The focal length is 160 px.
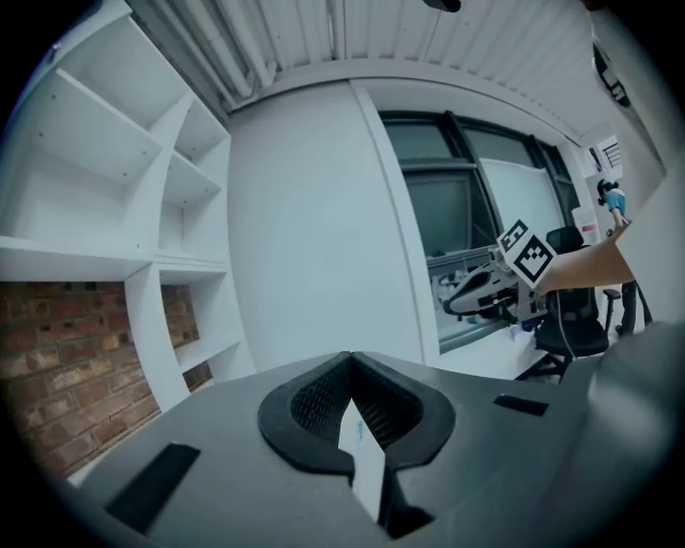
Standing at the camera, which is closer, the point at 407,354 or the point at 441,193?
the point at 407,354

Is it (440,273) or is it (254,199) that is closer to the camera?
(254,199)

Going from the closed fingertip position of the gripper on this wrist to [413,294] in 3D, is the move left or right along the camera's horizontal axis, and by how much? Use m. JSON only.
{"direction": "right", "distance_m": 0.351}

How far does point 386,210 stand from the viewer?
2.703 ft

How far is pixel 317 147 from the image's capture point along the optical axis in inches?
32.63

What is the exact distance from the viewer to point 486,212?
1.084m

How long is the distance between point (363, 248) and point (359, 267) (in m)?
0.096

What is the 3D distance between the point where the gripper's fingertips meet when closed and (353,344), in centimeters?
76.6

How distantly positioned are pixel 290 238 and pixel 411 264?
0.653 metres

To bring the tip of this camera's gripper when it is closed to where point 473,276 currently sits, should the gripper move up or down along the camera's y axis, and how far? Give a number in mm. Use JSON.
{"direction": "up", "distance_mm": 48}

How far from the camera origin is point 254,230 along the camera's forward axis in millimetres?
820

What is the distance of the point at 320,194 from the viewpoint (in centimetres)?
82.3

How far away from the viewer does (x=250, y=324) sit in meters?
0.809

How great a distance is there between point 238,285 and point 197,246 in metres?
0.363

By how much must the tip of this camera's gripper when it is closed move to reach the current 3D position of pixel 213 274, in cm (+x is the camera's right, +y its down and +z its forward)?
(-46.9, -5.1, 36.1)

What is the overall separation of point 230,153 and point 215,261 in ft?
3.178

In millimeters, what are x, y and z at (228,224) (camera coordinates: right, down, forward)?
(-706, -299, 825)

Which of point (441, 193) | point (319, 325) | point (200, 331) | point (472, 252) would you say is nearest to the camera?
point (200, 331)

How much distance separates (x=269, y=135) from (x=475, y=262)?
5.801 ft

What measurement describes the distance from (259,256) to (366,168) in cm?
77.7

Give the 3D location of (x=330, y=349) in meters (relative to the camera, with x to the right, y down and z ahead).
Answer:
(-0.084, 0.400, 0.805)

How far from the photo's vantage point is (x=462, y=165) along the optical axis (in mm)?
1047

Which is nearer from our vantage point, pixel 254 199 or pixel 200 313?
pixel 200 313

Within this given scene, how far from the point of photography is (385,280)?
2.681 feet

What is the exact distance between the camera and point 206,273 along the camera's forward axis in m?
0.428

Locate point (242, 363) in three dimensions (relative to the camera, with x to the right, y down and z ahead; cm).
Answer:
(-38.3, 33.2, 49.4)

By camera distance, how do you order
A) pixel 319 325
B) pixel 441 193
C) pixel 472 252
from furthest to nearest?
pixel 441 193 → pixel 472 252 → pixel 319 325
